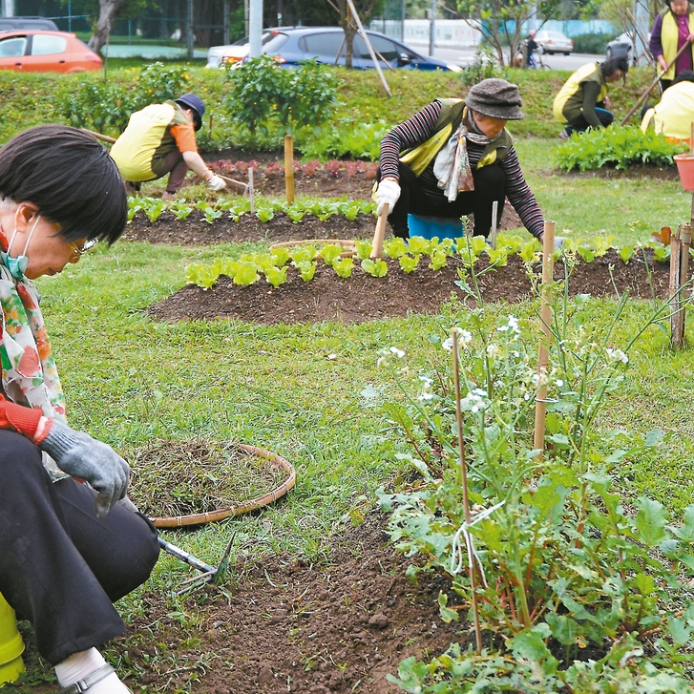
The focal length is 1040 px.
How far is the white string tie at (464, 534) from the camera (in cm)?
196.0
